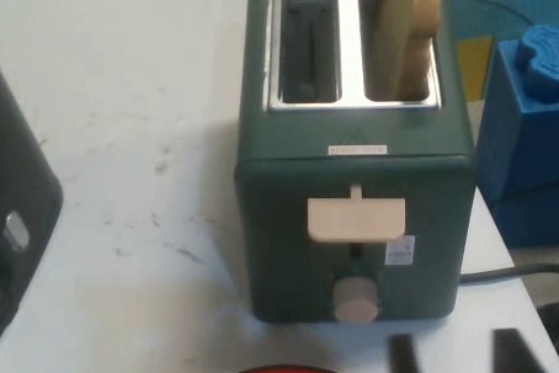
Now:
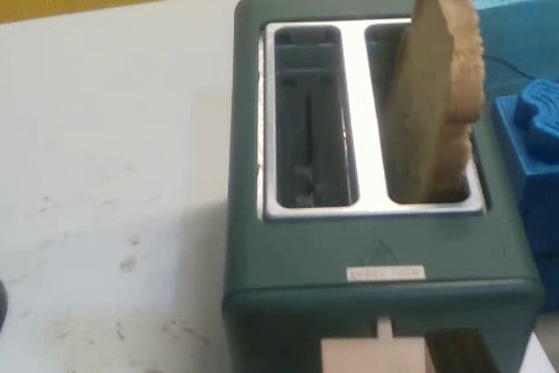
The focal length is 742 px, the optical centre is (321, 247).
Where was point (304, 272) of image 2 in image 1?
[297, 149]
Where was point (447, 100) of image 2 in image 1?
[412, 19]
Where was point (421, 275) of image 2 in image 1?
[384, 151]
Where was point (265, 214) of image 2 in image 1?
[269, 107]
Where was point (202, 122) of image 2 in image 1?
[224, 52]
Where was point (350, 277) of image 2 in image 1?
[330, 152]
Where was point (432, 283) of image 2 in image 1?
[393, 158]
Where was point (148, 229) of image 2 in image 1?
[177, 141]
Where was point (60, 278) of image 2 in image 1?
[105, 178]
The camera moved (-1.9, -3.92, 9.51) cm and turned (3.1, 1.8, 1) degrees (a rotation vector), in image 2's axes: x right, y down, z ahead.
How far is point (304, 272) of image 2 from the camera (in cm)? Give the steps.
Match in image 1: (297, 149)
Lens distortion: small
Corrected for the turn = (297, 149) rotated by (-3.1, -1.8, -1) degrees = (272, 190)
Disparity in y = 190 - 272 = -82 px
Pixels from centre = 190 - 247 = -57 px
Depth = (focal length × move down - pixels from centre × move ahead) / disparity = (742 × (-3.92) - (-57) × 9.51) / (-82) = (-2908.64 - (-542.07)) / (-82) = -2366.57 / (-82) = 28.9 cm
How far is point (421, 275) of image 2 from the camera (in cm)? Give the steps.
Match in image 1: (384, 151)
Lens distortion: small
Corrected for the turn = (384, 151) rotated by (-3.1, -1.8, -1) degrees = (359, 191)
Disparity in y = 191 - 275 = -84 px
Pixels from centre = 191 - 247 = -56 px
Depth = (focal length × move down - pixels from centre × move ahead) / disparity = (742 × (-3.92) - (-56) × 9.51) / (-84) = (-2908.64 - (-532.56)) / (-84) = -2376.08 / (-84) = 28.3 cm
